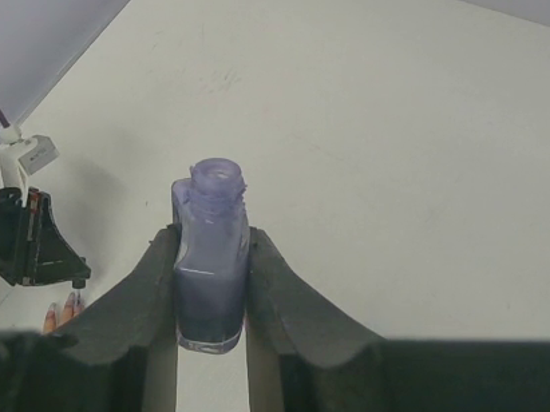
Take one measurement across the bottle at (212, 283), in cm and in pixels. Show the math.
Physical size: about 4.7 cm
Opposite edges: (209, 160), (214, 352)
Apparent size = sqrt((214 - 209)^2 + (352 - 160)^2) = 192 px
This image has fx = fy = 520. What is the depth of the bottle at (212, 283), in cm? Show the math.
Distance from the camera = focal length * physical size / apparent size = 520 * 4.7 / 192 = 12.7 cm
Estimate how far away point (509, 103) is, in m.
0.56
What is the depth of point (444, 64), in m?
0.61
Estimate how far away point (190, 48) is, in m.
0.77
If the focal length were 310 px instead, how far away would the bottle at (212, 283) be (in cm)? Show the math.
Distance from the camera = focal length * physical size / apparent size = 310 * 4.7 / 192 = 7.6 cm
